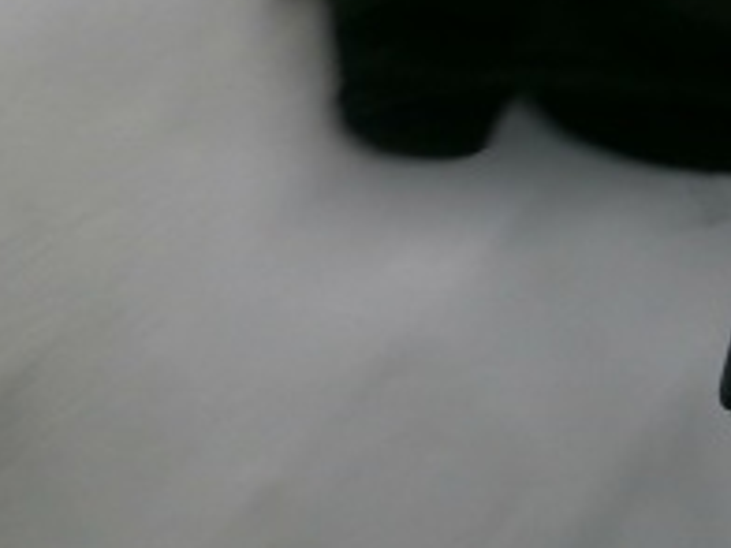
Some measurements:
From the camera, how far is point (139, 240)? Answer in cm. Number only. 12.4
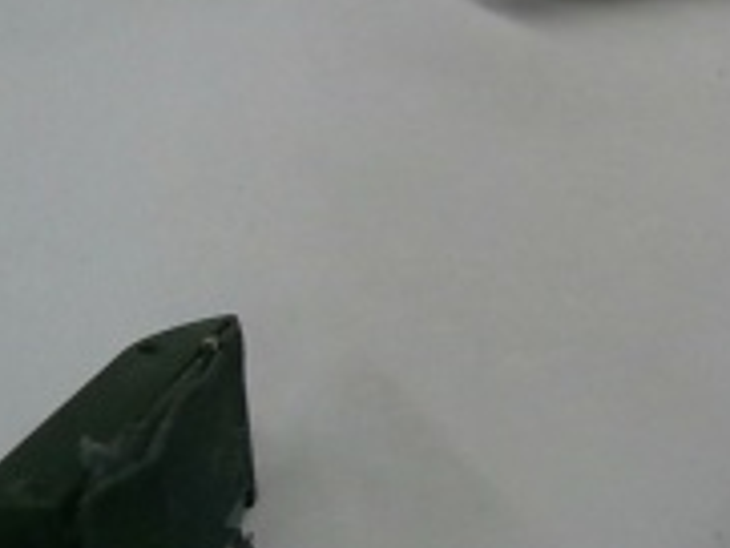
From the camera, how far is point (235, 243)? Answer in cm. Number only. 12.9
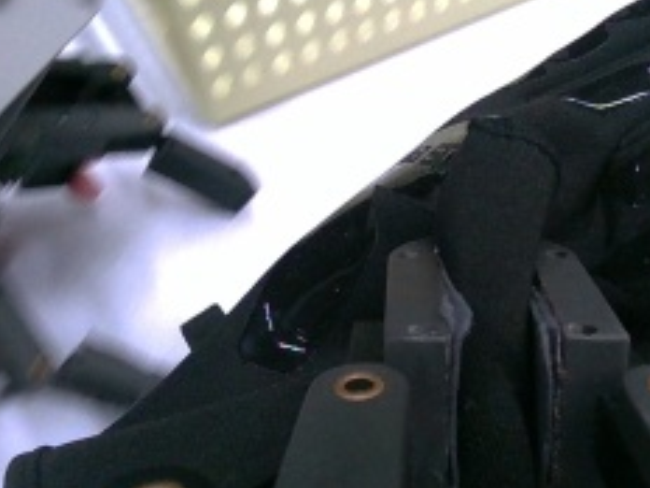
From the camera, how far is point (354, 444)? Answer in cm. Number only. 6.3
